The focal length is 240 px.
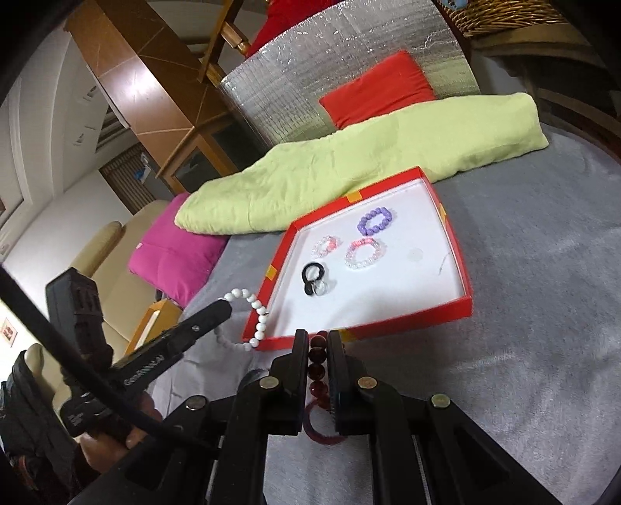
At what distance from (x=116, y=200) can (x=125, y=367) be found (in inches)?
190.37

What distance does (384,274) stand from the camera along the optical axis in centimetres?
26.6

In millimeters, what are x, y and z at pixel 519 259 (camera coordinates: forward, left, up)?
(174, -206, 15)

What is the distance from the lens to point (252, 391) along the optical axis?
7.3 cm

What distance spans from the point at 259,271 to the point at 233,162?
0.742 m

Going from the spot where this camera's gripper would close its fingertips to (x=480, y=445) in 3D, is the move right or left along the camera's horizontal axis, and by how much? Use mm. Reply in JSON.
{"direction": "right", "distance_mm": 47}

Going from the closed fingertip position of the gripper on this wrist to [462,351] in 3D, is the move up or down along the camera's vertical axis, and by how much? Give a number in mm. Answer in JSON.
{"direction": "down", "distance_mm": 27}

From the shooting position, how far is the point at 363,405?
73 millimetres

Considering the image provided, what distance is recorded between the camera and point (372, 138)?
405 millimetres

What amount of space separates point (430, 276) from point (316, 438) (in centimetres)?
19.1

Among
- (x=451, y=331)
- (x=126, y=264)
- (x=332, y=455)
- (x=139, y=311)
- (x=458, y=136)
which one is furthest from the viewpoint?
(x=126, y=264)

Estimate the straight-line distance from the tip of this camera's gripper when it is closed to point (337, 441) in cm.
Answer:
11.0

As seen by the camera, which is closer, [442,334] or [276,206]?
[442,334]

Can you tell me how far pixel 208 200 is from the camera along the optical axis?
56.1cm

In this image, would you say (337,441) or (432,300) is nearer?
(337,441)

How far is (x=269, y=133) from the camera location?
963 millimetres

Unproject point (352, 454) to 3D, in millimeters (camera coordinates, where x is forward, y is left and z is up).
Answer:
(150, -30, -146)

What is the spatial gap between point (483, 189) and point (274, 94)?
0.935 meters

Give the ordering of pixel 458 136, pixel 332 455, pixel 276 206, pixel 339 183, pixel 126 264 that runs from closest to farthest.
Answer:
pixel 332 455
pixel 458 136
pixel 339 183
pixel 276 206
pixel 126 264

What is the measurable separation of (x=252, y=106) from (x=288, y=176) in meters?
0.687

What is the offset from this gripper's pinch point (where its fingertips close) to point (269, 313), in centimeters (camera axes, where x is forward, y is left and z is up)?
(21.1, 6.6, -2.2)

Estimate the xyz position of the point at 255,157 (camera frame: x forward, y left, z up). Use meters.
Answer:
(1.032, 0.287, 0.560)

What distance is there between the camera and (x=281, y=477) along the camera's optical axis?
16.1 cm

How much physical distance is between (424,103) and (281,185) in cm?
39.0

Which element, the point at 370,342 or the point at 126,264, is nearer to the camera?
the point at 370,342

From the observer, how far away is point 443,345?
174mm

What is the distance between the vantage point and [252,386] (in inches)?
3.00
